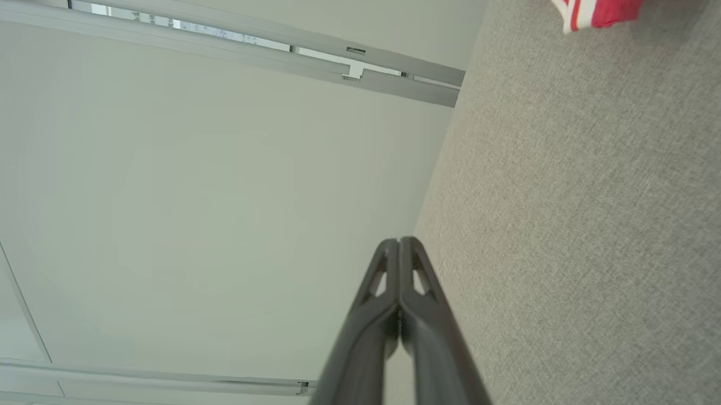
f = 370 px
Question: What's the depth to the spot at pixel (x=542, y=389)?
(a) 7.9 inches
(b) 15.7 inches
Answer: (a)

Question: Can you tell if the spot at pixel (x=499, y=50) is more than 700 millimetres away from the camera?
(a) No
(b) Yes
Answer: (a)

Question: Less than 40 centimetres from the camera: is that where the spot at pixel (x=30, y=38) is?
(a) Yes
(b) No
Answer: (b)

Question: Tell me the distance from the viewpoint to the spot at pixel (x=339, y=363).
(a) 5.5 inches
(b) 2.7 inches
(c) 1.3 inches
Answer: (b)

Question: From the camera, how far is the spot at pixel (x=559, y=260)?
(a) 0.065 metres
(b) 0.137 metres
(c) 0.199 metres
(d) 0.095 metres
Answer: (c)

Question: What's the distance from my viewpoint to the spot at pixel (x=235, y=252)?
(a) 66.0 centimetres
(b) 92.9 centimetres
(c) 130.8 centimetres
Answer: (b)

